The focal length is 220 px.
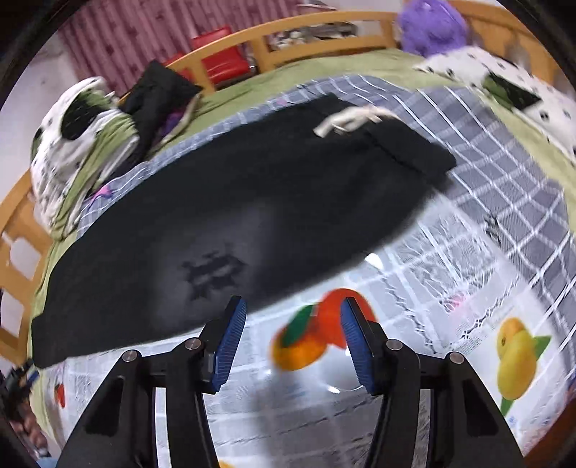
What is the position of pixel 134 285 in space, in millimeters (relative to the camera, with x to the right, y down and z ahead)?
(-188, 48, 214)

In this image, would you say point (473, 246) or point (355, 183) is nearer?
point (473, 246)

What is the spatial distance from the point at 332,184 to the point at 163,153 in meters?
0.510

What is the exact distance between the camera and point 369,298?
15.5cm

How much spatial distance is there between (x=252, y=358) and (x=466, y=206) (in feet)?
0.801

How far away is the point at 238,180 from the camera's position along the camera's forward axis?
25.1cm

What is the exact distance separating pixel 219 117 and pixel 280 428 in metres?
0.671

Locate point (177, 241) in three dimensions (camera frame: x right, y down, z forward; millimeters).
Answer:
(-129, -4, 226)

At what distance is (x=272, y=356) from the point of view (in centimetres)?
15.2

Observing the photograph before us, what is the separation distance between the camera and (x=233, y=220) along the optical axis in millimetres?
218

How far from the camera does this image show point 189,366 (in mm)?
63

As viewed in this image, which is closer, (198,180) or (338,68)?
(198,180)

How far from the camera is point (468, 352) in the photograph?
0.103m

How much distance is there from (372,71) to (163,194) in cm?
71.8

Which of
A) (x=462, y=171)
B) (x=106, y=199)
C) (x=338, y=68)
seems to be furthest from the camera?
(x=338, y=68)

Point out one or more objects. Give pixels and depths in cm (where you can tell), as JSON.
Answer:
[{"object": "white drawstring", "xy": [347, 120], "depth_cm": 25.8}, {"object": "fruit-print plastic sheet", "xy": [413, 298], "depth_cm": 14.3}, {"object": "dark logo", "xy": [212, 271], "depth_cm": 19.2}, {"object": "purple plush", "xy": [432, 25]}, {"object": "checked blanket", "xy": [504, 151]}]

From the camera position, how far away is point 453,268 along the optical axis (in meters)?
0.144

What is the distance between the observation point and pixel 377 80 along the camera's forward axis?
41.5 centimetres
